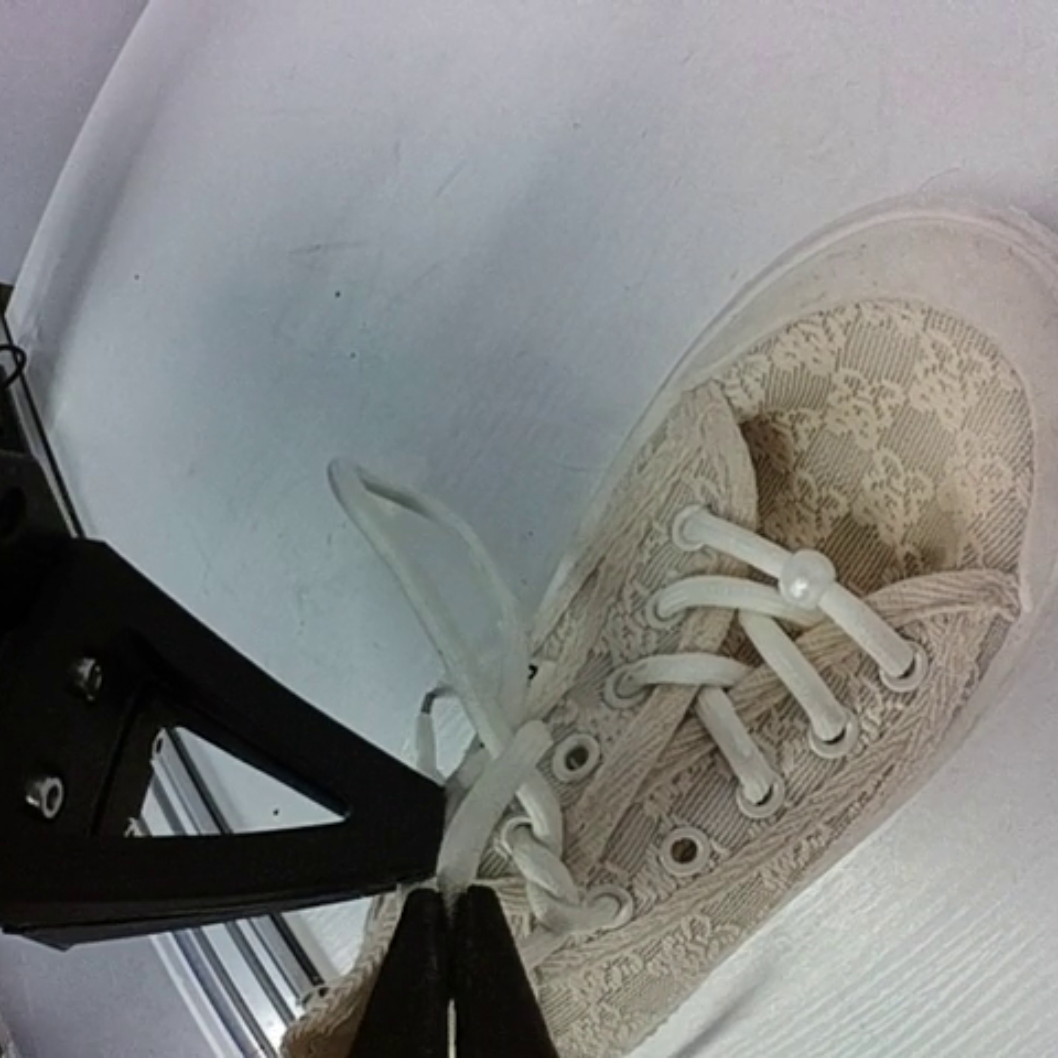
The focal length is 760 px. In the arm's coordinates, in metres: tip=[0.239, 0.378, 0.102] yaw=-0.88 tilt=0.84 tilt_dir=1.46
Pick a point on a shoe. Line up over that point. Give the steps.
Shoe: pixel (840, 523)
Going straight down, the gripper lands at: (595, 845)
Error right in the picture ~ 0.037 m
Error up in the picture ~ 0.055 m
Picture right, in the arm's axes = (cos(yaw), sin(yaw)) = (cos(-0.88), sin(-0.88)) = (0.637, -0.771)
Picture up, in the arm's axes = (-sin(yaw), cos(yaw)) = (0.771, 0.637)
Move = error right * picture right + error up * picture up = 0.037 * (0.637, -0.771) + 0.055 * (0.771, 0.637) = (0.066, 0.007) m
New position = tip + move = (0.239, 0.378) + (0.066, 0.007) = (0.305, 0.385) m
Distance to move = sqrt(0.066**2 + 0.007**2) = 0.066 m
Lined up before moving (within 0.02 m)? 0.066 >= 0.02, so no
